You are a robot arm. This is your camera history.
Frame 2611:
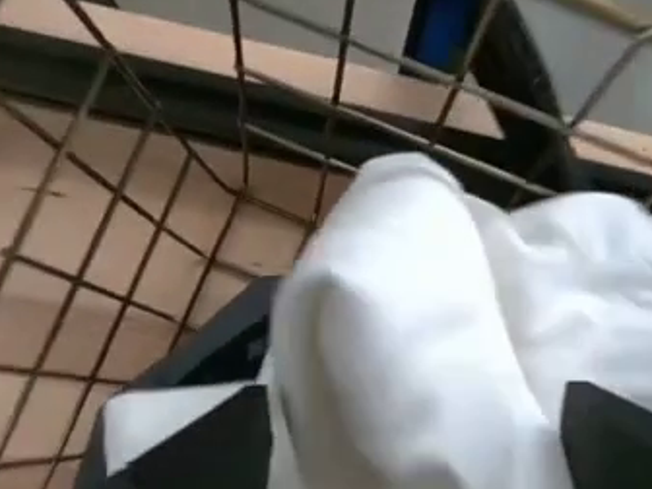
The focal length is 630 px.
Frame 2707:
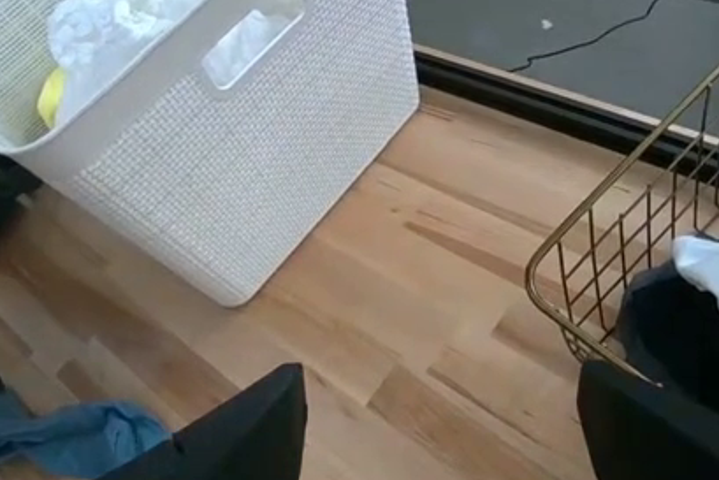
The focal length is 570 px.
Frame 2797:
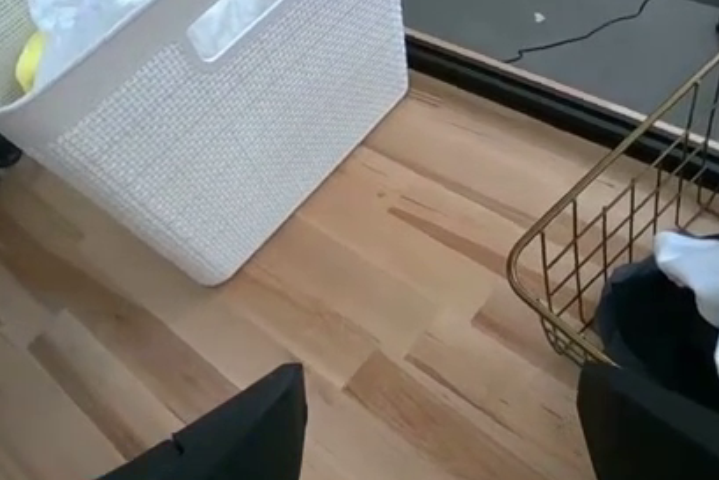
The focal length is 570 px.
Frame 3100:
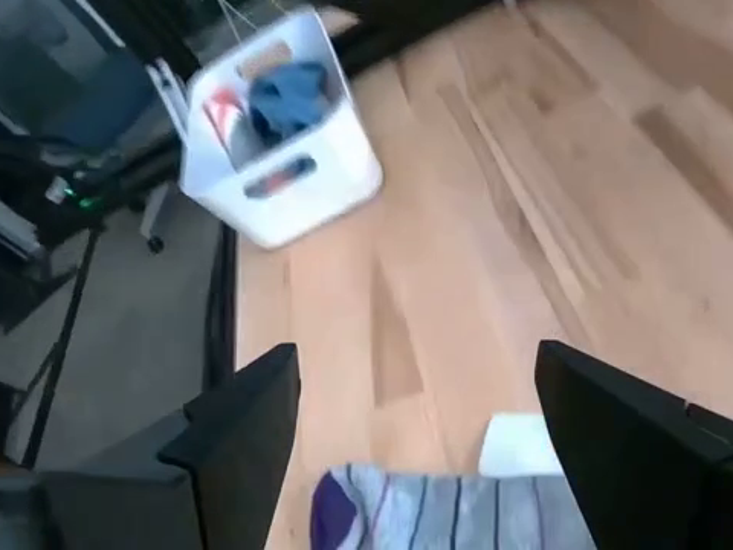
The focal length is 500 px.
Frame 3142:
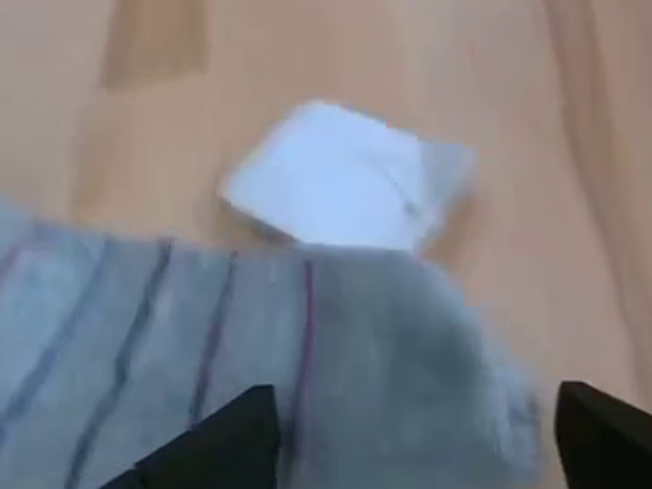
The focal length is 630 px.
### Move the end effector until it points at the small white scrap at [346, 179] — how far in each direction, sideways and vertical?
15 mm to the left; 32 mm up.

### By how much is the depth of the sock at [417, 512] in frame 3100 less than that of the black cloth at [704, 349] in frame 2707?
78 mm.

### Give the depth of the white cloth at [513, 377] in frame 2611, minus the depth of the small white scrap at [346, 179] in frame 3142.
-25 mm.

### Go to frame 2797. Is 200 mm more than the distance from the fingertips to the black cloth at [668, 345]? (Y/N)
N.

